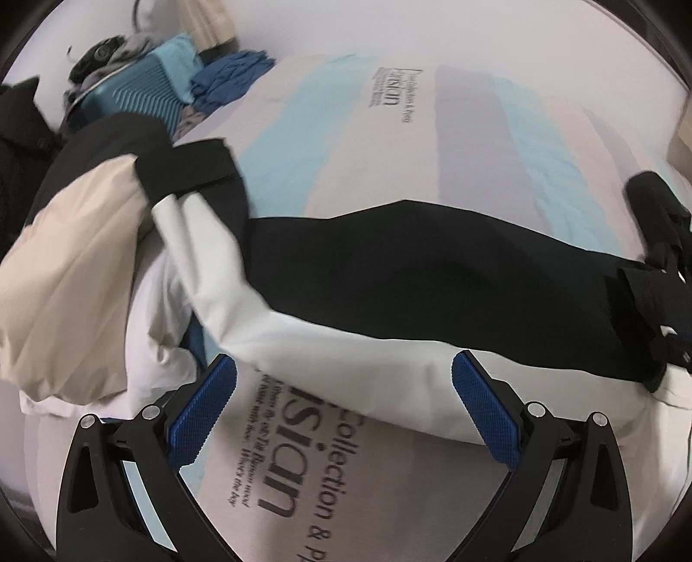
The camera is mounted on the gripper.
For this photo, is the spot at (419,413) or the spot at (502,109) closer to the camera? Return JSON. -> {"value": "spot at (419,413)"}
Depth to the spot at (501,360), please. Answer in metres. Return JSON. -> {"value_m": 0.159}
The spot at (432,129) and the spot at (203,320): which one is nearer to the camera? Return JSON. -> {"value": "spot at (203,320)"}
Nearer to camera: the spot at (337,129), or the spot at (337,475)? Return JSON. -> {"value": "spot at (337,475)"}
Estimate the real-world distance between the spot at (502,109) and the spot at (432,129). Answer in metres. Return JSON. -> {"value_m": 0.211}
